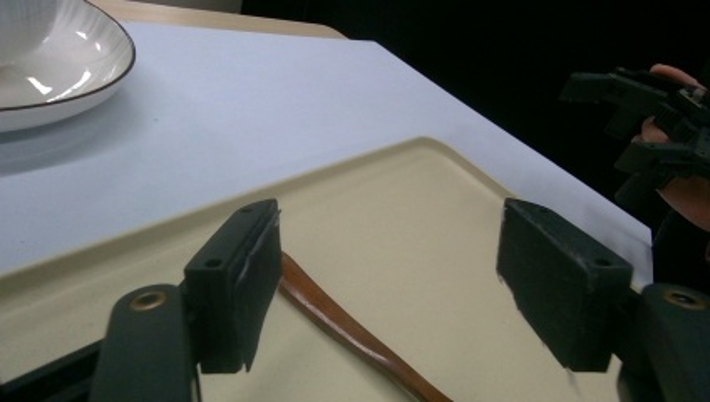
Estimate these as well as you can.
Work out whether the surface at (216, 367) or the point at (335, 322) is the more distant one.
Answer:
point at (335, 322)
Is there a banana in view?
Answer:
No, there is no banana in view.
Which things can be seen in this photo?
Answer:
Gripper jaws, a tray, a brown wooden utensil, dishware, a table and a hand holding a dark device
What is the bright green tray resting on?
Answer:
The tray is cream, not green, and rests on a white surface.
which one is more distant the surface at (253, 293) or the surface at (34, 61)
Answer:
surface at (34, 61)
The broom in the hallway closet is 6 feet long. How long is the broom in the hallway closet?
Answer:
The broom is 6 feet long.
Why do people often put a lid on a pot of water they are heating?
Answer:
A lid keeps the heat in, so the water boils faster.
